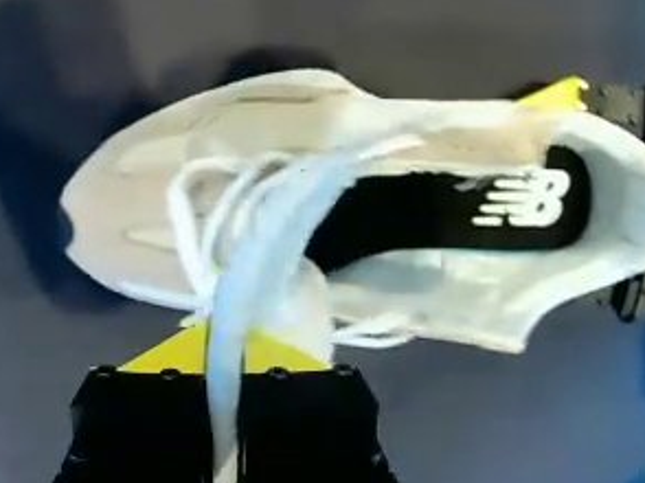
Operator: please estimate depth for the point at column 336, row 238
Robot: 8.7 inches
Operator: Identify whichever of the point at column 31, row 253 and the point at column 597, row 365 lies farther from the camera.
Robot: the point at column 597, row 365
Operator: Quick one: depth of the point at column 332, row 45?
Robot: 8.9 inches
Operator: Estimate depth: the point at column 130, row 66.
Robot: 8.2 inches
